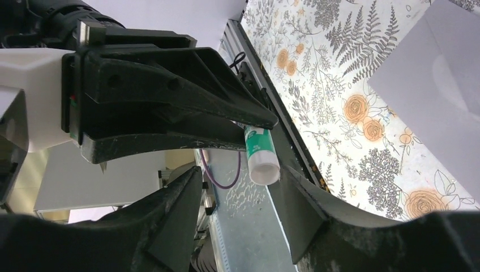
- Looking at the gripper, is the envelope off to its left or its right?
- right
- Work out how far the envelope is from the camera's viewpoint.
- 25.8 centimetres
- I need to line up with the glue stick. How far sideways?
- 1.4 centimetres to the right
